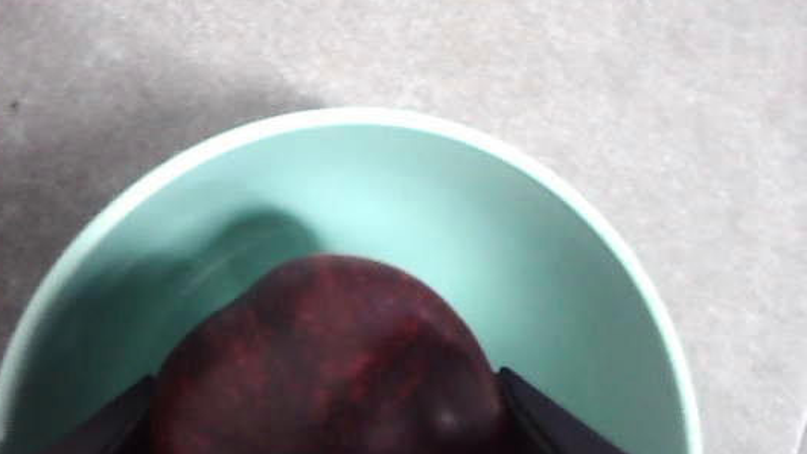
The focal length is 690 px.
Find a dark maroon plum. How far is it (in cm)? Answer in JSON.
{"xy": [328, 416], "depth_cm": 8.8}
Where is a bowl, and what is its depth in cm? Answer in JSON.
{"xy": [419, 194], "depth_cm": 14.7}
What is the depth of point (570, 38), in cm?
19.7
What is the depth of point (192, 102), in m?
0.173
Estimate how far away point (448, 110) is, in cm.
18.6
